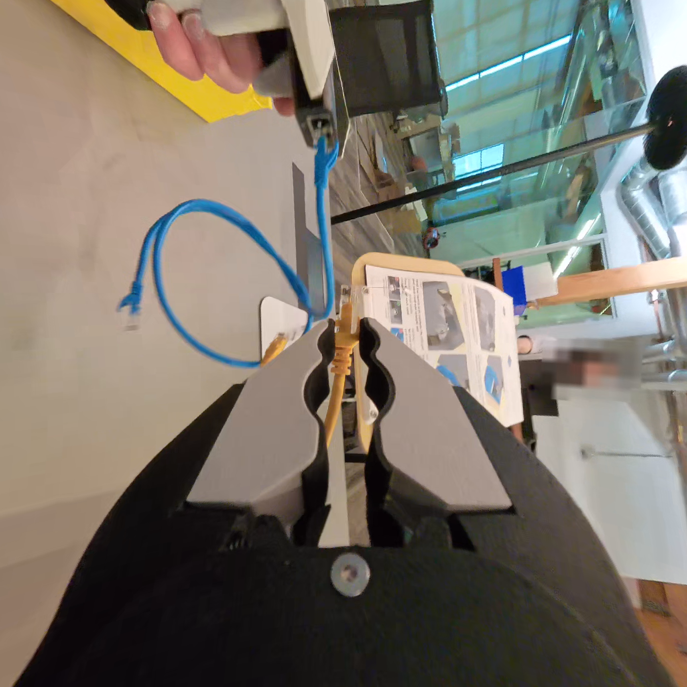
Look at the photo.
1. How far off is the surface at x=409, y=10 from whoever took this picture in m? A rough figure will do. Leave out the unit.
1.3
2. What is the distance between the surface at x=105, y=23 and the surface at x=591, y=205, measured point to point in m? A rough figure will do. Leave out the unit.
5.2
3. At what distance from the camera does the surface at x=105, y=23 appear in m? A rough figure will do. Leave out the unit.
0.3
4. camera to the surface at x=576, y=435 distance pls
[m] A rough figure will do. Leave out the unit.
3.9
